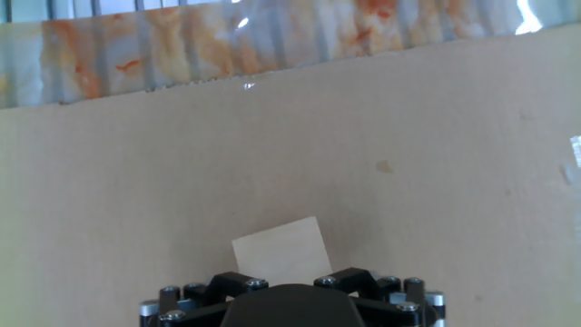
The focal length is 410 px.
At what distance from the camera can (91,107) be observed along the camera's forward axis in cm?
35.7

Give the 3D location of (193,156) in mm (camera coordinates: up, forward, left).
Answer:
(11, 353, 86)

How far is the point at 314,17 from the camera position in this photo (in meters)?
0.39

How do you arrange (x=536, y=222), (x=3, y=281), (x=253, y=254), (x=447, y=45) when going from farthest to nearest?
(x=447, y=45) → (x=536, y=222) → (x=3, y=281) → (x=253, y=254)

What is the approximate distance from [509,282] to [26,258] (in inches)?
15.73

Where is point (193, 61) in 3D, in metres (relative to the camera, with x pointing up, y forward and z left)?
(0.098, 0.373, 0.091)

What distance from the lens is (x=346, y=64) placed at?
37.5 centimetres

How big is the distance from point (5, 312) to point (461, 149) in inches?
15.87

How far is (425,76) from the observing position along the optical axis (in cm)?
37.6

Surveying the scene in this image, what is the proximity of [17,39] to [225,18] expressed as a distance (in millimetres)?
187

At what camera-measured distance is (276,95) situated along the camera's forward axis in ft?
1.20

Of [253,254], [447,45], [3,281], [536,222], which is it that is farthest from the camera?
[447,45]

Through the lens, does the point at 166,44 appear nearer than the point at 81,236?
No

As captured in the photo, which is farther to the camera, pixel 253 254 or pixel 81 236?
pixel 81 236

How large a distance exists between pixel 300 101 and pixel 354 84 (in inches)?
2.05

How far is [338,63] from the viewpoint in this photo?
375 millimetres

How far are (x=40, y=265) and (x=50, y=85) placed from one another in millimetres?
155

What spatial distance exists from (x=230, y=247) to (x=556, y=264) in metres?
0.28

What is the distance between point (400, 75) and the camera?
0.38 metres

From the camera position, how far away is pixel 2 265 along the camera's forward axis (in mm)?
331

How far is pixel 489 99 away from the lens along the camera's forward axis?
37.4 centimetres

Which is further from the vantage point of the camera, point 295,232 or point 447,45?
point 447,45

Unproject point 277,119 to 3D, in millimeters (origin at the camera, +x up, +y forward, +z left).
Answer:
(44, 362, 15)
